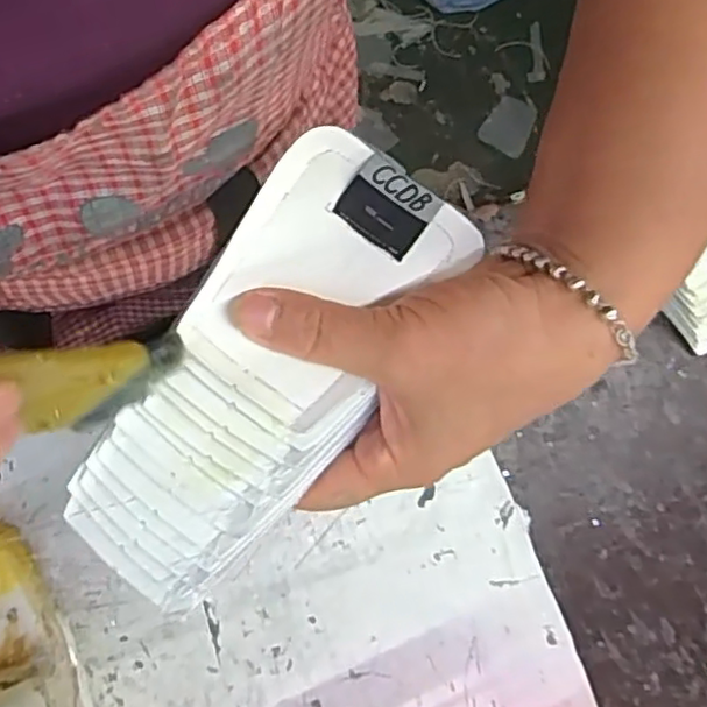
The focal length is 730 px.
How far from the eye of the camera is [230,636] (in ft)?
1.579

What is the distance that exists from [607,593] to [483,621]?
0.320 ft

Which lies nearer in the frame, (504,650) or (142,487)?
(142,487)

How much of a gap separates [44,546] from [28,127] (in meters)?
0.343

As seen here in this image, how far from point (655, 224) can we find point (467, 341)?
0.231ft

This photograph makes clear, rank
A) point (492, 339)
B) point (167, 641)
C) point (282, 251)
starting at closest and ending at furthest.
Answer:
point (492, 339) → point (282, 251) → point (167, 641)

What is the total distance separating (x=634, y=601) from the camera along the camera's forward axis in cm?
55.3

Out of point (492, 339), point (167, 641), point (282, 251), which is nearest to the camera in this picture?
point (492, 339)

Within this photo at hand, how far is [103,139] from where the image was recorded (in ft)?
0.718

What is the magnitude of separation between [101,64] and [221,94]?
1.69 inches

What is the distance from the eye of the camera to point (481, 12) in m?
1.396

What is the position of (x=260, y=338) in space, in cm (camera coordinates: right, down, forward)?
(-3.5, -0.7, 26.2)

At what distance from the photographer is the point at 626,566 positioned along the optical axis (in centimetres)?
55.6

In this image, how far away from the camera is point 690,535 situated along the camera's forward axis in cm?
56.6

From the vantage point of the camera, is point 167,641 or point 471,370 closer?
point 471,370

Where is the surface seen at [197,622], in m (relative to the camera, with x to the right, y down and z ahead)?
(-0.101, 0.165, 0.479)

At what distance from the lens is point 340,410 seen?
261mm

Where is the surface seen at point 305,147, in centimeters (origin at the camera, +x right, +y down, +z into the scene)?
(-2.0, -8.4, 28.8)

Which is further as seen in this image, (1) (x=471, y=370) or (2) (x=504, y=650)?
(2) (x=504, y=650)

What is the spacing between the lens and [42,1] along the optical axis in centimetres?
17.4

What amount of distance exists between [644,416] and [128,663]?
38.6 cm

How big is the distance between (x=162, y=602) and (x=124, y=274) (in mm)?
221

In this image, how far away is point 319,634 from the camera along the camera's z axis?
0.490 m
